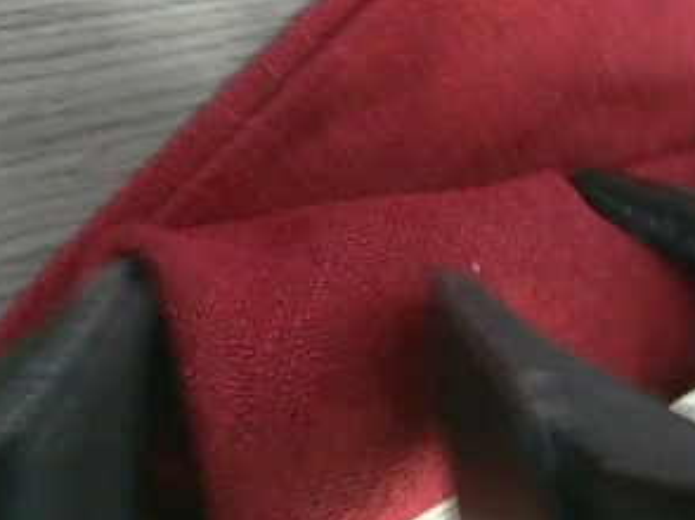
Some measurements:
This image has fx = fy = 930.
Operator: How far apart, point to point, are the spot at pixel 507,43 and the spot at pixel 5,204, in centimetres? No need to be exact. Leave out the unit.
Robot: 10
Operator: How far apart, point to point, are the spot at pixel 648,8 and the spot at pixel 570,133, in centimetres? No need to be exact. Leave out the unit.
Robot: 3
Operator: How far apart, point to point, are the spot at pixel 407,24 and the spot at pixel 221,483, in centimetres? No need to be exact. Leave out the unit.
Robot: 9
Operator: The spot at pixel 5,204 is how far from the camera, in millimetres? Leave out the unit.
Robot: 140
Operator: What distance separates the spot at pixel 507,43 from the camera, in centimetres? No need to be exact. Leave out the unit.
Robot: 19
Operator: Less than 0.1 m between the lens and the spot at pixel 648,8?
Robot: no
